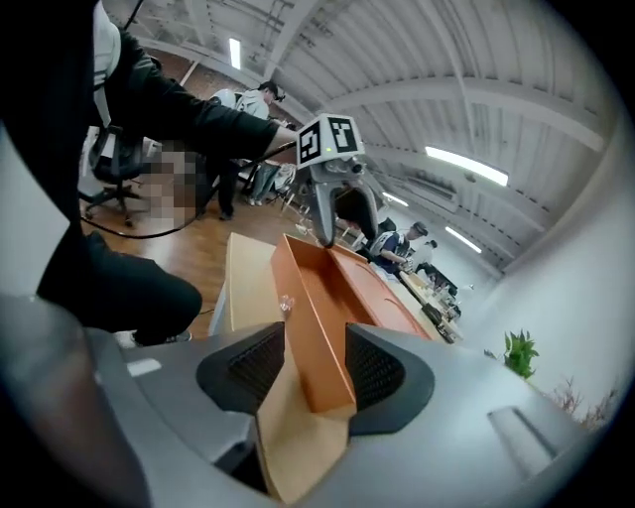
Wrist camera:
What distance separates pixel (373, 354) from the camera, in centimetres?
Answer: 6.4 cm
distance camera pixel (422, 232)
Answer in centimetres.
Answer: 165.0 cm
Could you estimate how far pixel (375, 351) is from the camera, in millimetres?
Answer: 63 mm
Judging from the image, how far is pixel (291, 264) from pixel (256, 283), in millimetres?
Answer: 57 mm
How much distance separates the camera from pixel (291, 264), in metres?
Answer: 0.188 m
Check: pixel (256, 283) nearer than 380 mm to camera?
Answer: yes
